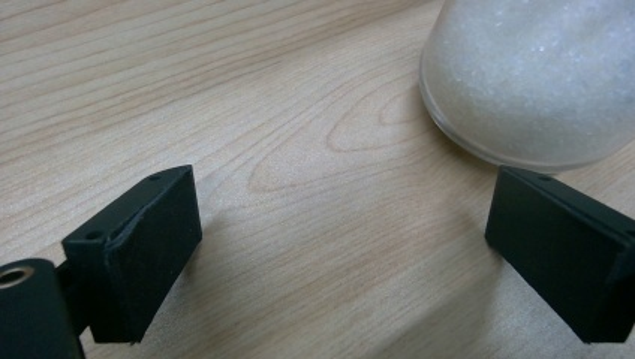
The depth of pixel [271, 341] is 0.112 meters.
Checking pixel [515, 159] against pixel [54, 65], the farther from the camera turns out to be pixel [54, 65].
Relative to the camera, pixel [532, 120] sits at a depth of 0.109 meters.
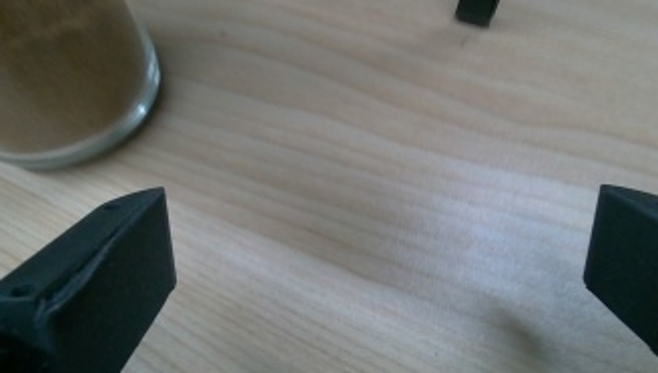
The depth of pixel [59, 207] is 0.173 meters.
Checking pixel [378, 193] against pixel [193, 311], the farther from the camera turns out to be pixel [378, 193].
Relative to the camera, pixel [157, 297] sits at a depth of 0.088 meters.
